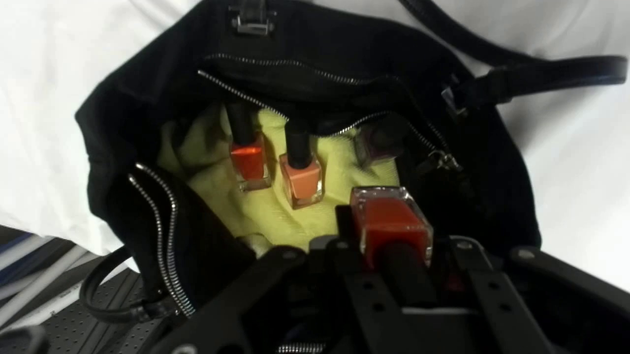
**In the real world, how wide is the red nail polish bottle seen at (x=248, y=158)? Tell me briefly.**
Probably around 2.6 cm.

**Kindly provide the distance between the red nail polish bottle seen at (x=248, y=158) and the peach-orange bottle seen at (x=300, y=167). Tell me briefly.**
About 4.3 cm apart.

**Tell me how far into the scene the red nail polish bottle seen at (x=248, y=158) sits, measured from the camera. Tell me briefly.**
27.4 cm or so.

**i wonder if the peach-orange bottle seen at (x=300, y=167) is wider than 1 cm
Answer yes or no.**
Yes.

**what depth is the peach-orange bottle seen at (x=300, y=167) at
Answer in a sentence.**
I'd estimate 26.3 cm.

